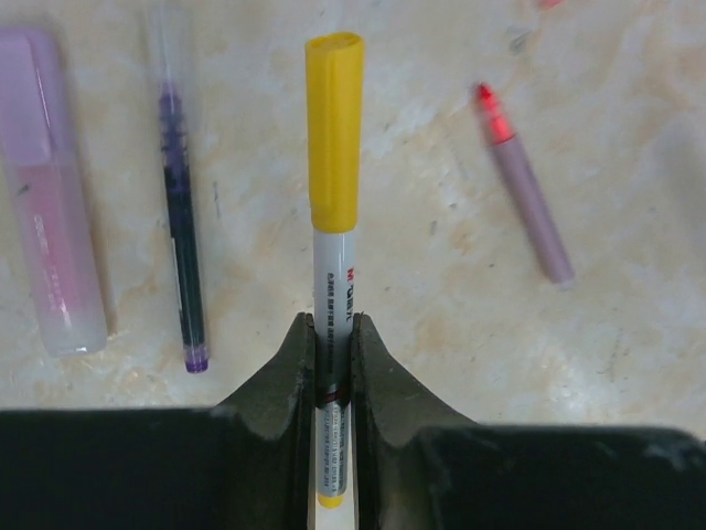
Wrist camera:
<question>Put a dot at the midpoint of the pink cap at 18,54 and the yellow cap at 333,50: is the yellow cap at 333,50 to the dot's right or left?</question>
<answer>right</answer>
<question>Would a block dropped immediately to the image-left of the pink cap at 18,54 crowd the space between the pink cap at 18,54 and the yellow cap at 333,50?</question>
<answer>no</answer>
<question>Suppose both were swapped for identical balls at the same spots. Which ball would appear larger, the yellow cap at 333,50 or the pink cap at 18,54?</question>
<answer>the yellow cap</answer>
